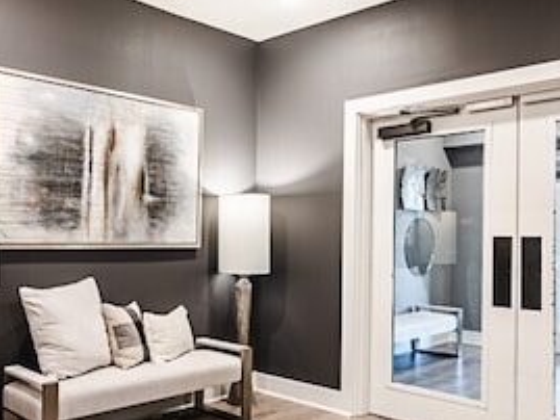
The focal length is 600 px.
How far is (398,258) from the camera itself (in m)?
4.48

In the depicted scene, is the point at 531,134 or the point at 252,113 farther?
the point at 252,113

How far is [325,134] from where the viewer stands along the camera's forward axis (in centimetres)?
464

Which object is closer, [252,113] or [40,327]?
[40,327]

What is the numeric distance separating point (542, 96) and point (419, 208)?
3.35ft

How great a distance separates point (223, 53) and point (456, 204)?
206 centimetres

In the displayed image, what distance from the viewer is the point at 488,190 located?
13.4 ft

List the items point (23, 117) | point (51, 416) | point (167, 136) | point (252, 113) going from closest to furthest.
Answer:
point (51, 416) < point (23, 117) < point (167, 136) < point (252, 113)

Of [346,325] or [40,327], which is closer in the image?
[40,327]

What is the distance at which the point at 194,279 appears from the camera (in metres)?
4.46

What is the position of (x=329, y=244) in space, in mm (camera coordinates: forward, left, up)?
(4559, -332, -261)

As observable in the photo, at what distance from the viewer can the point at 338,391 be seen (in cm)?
442

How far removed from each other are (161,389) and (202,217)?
153 cm

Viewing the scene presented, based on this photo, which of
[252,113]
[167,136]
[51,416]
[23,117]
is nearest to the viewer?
[51,416]

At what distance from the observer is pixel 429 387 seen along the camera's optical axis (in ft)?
13.9

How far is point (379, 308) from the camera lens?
4.47 meters

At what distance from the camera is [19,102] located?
10.9 feet

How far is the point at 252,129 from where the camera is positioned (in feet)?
16.5

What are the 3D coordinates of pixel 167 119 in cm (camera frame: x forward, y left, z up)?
(425, 82, 64)

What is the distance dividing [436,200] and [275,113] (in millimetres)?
1411

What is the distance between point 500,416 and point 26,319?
9.61 feet

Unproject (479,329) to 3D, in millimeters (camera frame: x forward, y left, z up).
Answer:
(4082, -1215, -767)

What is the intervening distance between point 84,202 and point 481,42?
261cm
